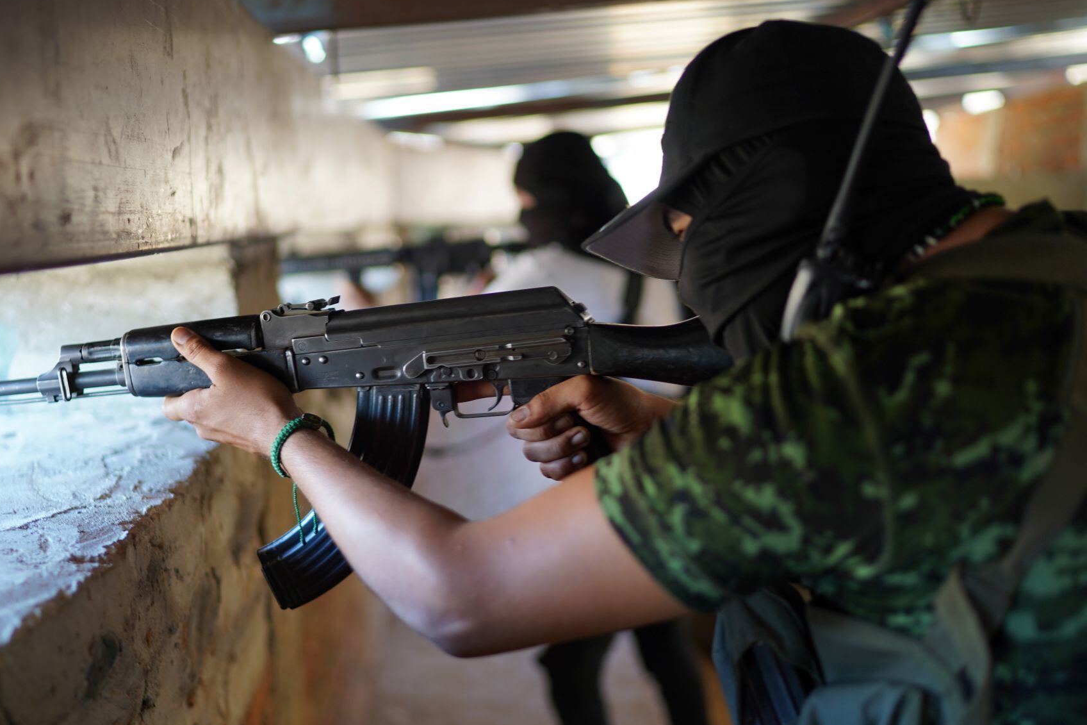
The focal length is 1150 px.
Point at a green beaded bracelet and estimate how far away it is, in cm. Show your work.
Location: (279, 445)
Endpoints: (302, 542), (303, 415)
Apparent span = √((303 − 302)² + (542 − 415)²) = 127 px
Real span ≈ 11.1 cm
Depth = focal length × real span ÷ apparent span = 1150 × 11.1 ÷ 127 = 100.5 cm
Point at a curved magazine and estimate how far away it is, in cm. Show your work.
Location: (379, 450)
Endpoints: (278, 602), (421, 386)
Apparent span = √((421 − 278)² + (602 − 386)²) = 259 px
Real span ≈ 26.9 cm
Depth = focal length × real span ÷ apparent span = 1150 × 26.9 ÷ 259 = 119.4 cm
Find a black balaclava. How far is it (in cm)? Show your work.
Location: (779, 175)
Endpoints: (651, 275), (902, 76)
Apparent span = √((902 − 651)² + (275 − 76)²) = 320 px
Real span ≈ 23.8 cm
Depth = focal length × real span ÷ apparent span = 1150 × 23.8 ÷ 320 = 85.5 cm
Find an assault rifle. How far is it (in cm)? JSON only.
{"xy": [376, 368], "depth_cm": 114.1}
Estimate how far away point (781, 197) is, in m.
0.837
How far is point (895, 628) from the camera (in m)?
0.784
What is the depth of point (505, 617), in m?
0.809
